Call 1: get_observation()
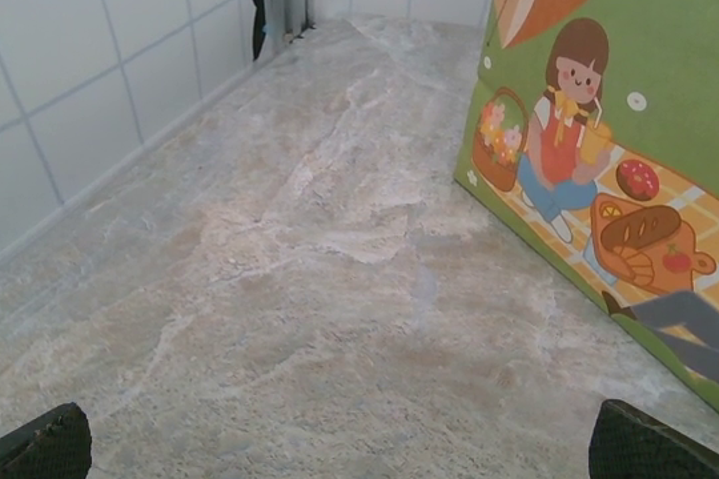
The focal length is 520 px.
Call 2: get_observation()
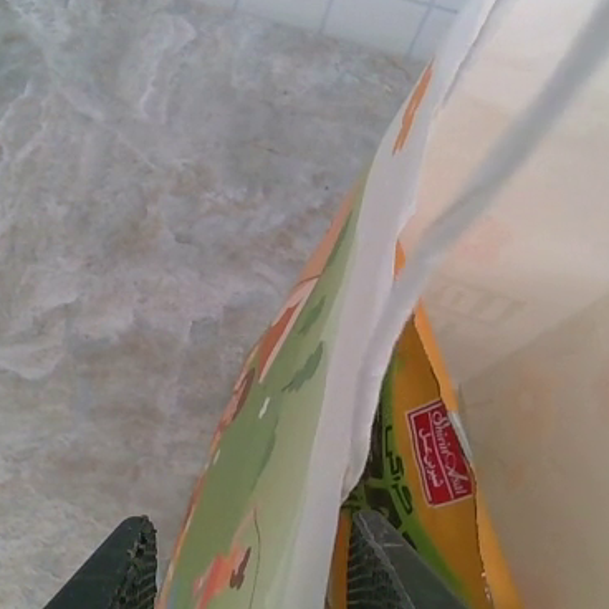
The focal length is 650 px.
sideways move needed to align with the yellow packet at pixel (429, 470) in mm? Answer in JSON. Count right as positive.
{"right_mm": 60}

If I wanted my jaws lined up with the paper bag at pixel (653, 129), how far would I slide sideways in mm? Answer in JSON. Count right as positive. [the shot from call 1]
{"right_mm": 99}

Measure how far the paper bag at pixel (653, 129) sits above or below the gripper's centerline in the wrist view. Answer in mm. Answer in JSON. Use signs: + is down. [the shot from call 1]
{"down_mm": -32}

